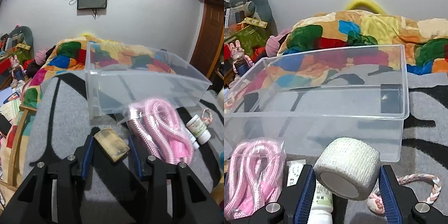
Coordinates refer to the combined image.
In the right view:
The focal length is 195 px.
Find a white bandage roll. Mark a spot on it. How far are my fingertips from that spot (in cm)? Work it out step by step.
Where the fingertips would meet: pixel (345, 176), depth ≈ 12.9 cm
White bandage roll: pixel (347, 172), depth ≈ 10.2 cm
Forward = object depth - fingertip depth = 10.2 - 12.9 = -2.7 cm
Right of the fingertips ≈ 0.1 cm
Down from the fingertips ≈ -1.0 cm
Straight-line distance = sqrt(forward^2 + right^2 + down^2) = sqrt((-2.7)^2 + 0.1^2 + (-1.0)^2) = 2.9 cm
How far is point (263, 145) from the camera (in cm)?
21.7
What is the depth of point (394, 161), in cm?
20.9
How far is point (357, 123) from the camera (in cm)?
17.8
